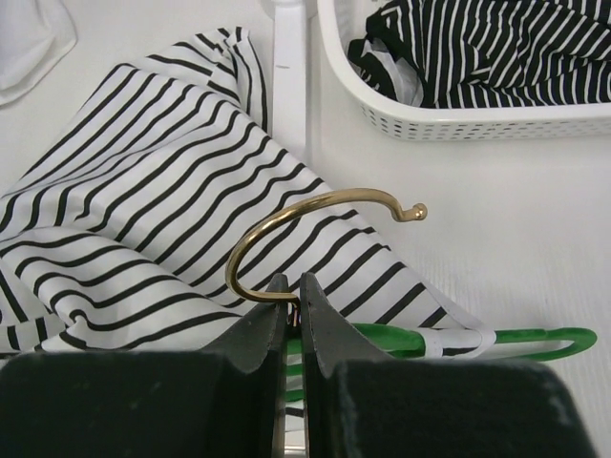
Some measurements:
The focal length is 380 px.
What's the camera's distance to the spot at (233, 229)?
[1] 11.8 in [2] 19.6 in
[1]

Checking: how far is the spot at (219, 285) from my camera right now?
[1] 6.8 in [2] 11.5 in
[2]

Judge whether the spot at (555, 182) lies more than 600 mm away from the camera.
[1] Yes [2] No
[2]

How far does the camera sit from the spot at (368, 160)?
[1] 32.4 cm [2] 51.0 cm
[1]

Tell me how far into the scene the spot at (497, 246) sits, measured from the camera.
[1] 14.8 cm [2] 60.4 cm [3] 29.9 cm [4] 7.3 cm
[3]

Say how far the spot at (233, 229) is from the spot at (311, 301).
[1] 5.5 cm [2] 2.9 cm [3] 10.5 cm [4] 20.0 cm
[4]

